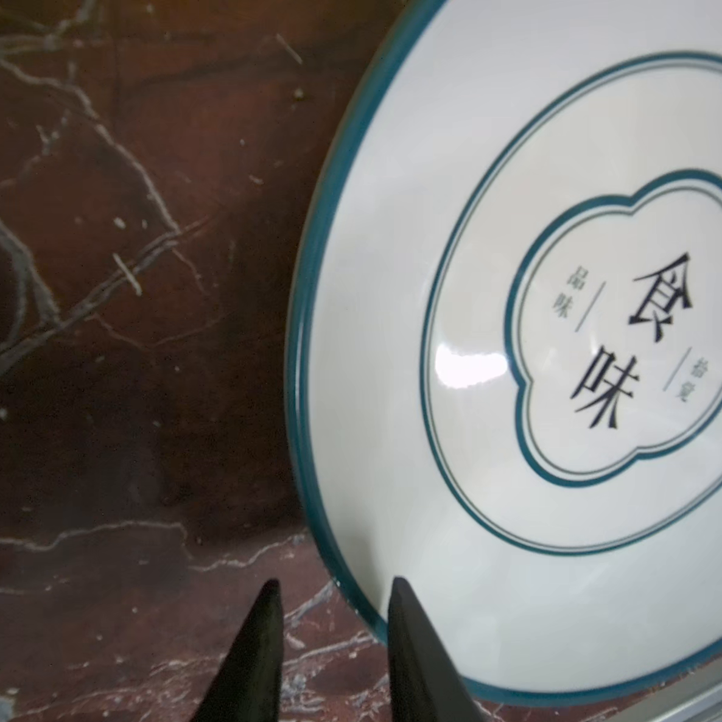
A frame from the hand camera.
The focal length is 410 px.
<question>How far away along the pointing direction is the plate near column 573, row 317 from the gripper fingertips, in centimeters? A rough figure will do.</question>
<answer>Approx. 4 cm.</answer>
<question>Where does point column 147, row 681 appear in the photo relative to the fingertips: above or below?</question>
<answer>Below.</answer>
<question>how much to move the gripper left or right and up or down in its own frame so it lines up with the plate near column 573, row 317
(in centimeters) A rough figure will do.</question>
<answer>7 cm to the right and 5 cm up.</answer>
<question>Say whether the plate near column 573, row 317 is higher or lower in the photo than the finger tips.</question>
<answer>Higher.</answer>
